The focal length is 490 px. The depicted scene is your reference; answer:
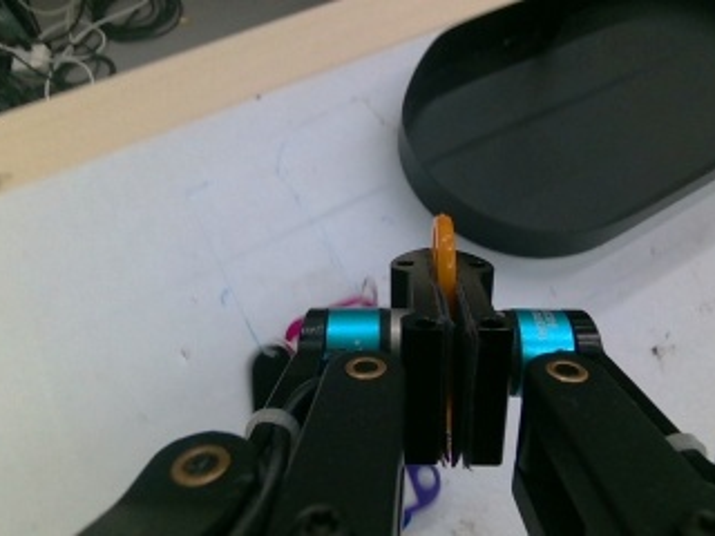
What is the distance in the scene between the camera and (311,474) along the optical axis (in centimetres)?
5.3

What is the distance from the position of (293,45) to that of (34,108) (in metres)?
0.176

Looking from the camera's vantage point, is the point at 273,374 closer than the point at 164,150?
Yes

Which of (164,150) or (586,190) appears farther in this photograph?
(164,150)

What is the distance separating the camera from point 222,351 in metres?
0.239

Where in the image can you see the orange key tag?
(443,253)

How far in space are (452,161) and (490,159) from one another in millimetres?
23

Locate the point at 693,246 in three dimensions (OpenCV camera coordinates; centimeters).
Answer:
(18.7, -1.2, 25.6)

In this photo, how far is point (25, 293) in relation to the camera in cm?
25.5

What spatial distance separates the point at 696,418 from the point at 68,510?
11.18 inches

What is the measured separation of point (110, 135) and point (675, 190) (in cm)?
33.2

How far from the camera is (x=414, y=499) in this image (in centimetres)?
20.6

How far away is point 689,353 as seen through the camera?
9.10 inches

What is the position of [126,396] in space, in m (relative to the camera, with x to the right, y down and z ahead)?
(-0.106, 0.059, 0.231)

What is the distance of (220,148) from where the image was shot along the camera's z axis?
291 millimetres

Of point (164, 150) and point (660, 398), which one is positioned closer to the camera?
point (660, 398)

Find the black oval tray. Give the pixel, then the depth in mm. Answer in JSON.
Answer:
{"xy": [633, 123], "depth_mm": 292}

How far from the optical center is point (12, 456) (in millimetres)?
222

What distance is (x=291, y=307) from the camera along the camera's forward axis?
248mm
